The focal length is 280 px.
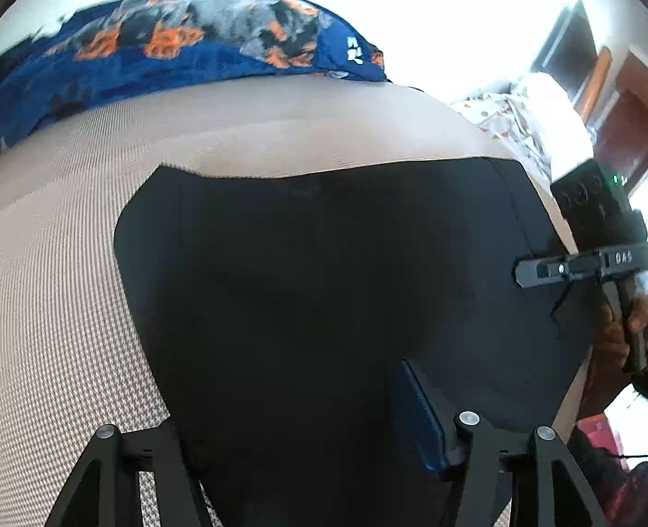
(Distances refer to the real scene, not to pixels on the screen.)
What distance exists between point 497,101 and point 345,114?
2.799ft

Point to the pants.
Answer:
(325,276)

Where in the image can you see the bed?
(50, 299)

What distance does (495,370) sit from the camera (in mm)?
148

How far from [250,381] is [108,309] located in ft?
0.277

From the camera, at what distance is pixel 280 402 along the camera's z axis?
0.111 meters

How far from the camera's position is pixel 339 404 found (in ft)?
0.385

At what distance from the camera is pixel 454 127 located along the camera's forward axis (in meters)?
0.480

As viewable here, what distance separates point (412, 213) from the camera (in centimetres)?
19.1

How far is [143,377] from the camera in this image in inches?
3.95

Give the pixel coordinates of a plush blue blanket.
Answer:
(165, 60)

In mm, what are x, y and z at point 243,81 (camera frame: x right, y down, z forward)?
(-116, -267, 338)

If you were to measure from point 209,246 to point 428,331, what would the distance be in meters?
0.131

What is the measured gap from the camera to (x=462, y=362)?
144mm

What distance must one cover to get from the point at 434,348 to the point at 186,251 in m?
0.147

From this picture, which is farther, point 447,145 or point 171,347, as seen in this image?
point 447,145

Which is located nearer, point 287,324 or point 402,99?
point 287,324

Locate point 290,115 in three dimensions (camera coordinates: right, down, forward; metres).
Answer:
(-0.038, -0.170, 0.290)

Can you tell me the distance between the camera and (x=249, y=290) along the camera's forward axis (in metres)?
0.138

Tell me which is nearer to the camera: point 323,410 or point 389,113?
point 323,410
